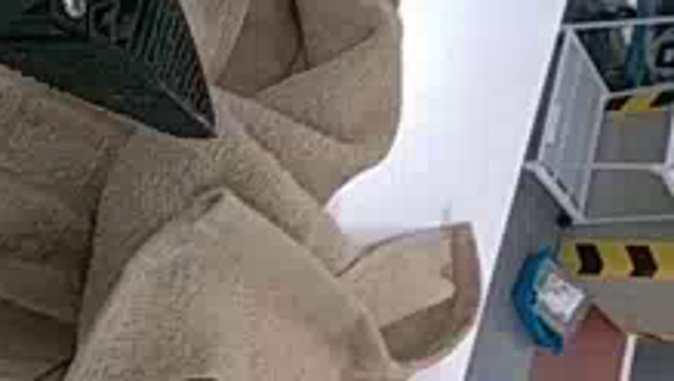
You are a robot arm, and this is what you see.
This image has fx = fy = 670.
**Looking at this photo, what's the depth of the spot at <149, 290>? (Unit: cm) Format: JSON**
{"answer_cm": 26.3}

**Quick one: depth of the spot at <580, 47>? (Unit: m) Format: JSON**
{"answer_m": 2.269}

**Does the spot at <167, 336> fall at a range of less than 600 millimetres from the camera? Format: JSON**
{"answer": true}

